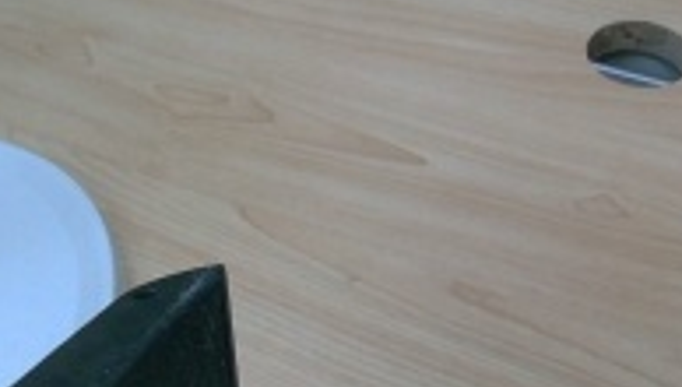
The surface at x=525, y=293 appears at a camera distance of 26.2 cm.
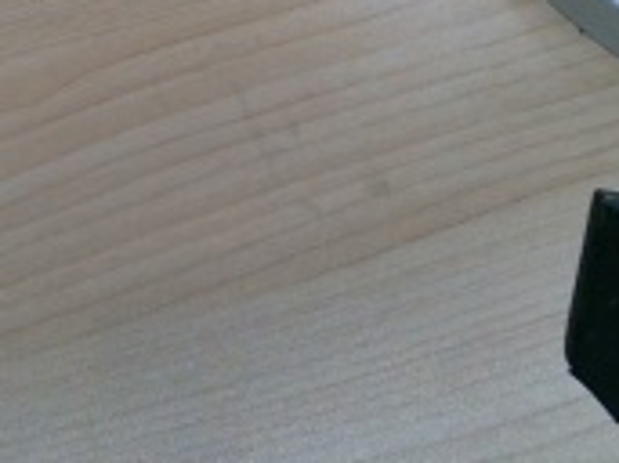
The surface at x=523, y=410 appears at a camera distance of 16.5 cm.
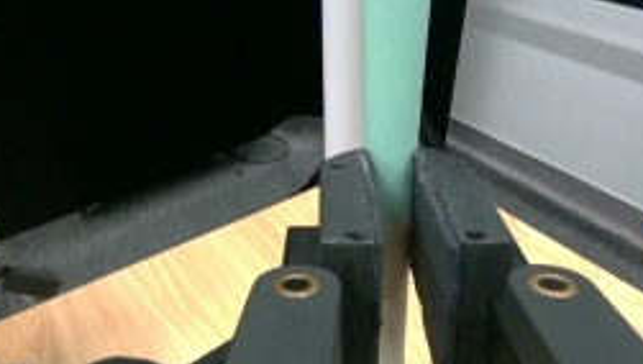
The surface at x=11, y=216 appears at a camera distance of 143.0 cm.
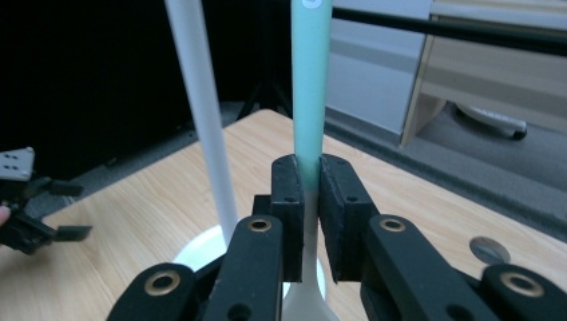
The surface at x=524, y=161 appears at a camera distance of 148.8 cm.
